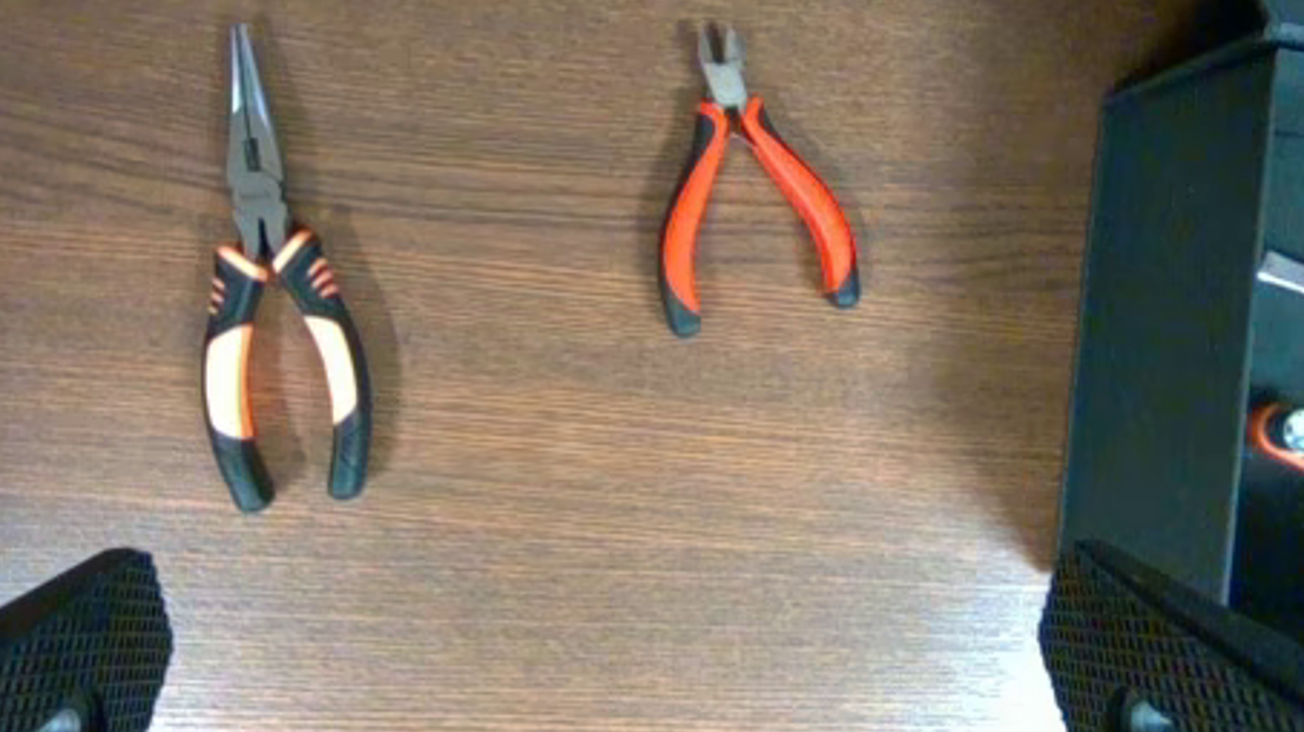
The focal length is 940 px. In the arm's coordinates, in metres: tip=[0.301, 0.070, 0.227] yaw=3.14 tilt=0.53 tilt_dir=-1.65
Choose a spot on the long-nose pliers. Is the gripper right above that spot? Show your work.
Long-nose pliers: at (280, 245)
Where the gripper would land: (577, 406)
Offset right in the image ≈ -0.101 m
Offset up in the image ≈ 0.055 m
Image right, in the arm's axes = (cos(yaw), sin(yaw)) = (cos(3.14), sin(3.14)) = (-1.000, 0.002)
Image up, in the arm's axes = (-sin(yaw), cos(yaw)) = (-0.002, -1.000)
Move = offset right × image right + offset up × image up = -0.101 × (-1.000, 0.002) + 0.055 × (-0.002, -1.000) = (0.101, -0.055) m
Target = tip + move = (0.301, 0.070) + (0.101, -0.055) = (0.402, 0.015) m
Length of the move = √(0.101² + (-0.055)²) = 0.115 m
Lined up (within 0.02 m)? 0.115 ≥ 0.02, so no
